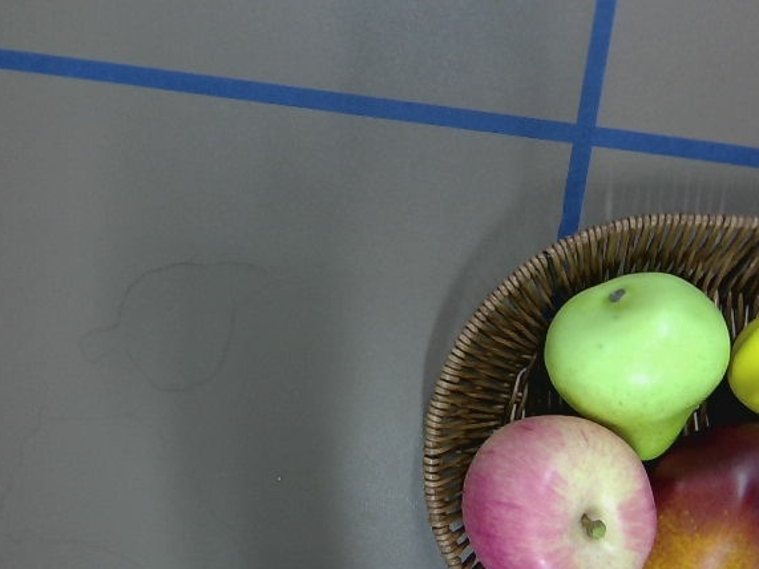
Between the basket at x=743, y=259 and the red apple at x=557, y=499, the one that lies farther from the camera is the basket.
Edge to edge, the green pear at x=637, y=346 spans 70 mm.
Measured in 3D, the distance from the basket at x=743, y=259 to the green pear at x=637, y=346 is 91 mm.
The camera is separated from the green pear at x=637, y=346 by 255 mm.
